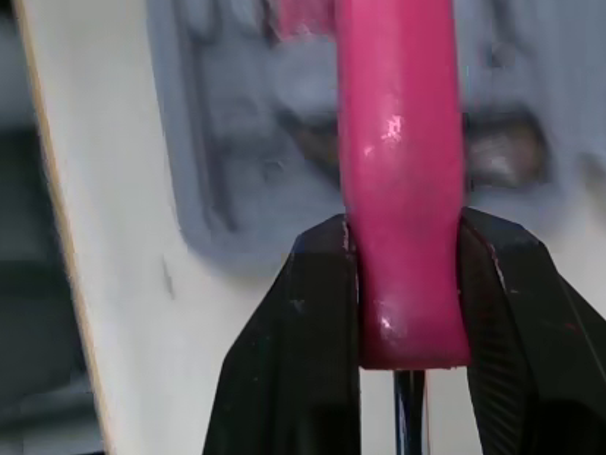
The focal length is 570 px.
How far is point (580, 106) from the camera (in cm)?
16.6
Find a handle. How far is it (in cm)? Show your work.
Position in the image: (398, 81)
Edge pixels: (340, 120), (460, 115)
Size in the image = √((460 − 340)² + (120 − 115)²) = 120 px
Real size ≈ 2.0 cm
Distance = focal length × real size / size in the image = 570 × 2.0 / 120 = 9.5 cm
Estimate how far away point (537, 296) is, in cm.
6.7
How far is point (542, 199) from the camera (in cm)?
16.6
